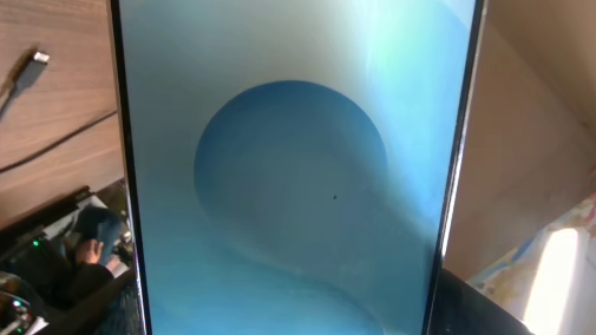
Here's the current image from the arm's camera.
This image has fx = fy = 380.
Question: At what distance from the camera does point [426, 32] appear? In m, please.
Answer: Approximately 0.072 m

Question: Point [582, 307] or point [576, 76]: which one is nearer the camera?
Answer: Point [576, 76]

Question: How far away does point [577, 315] sit from the point where this was shot? In m, please.
Answer: Approximately 2.521 m

Question: As seen in the photo, which lies farther from the camera: point [593, 230] or point [436, 245]?
Answer: Point [593, 230]

Question: Say how far point [593, 230] is from point [407, 65]. In m, please.
Answer: Approximately 3.262 m

Question: What is the distance between the camera and point [407, 65]? In m, please.
Answer: Approximately 0.074 m

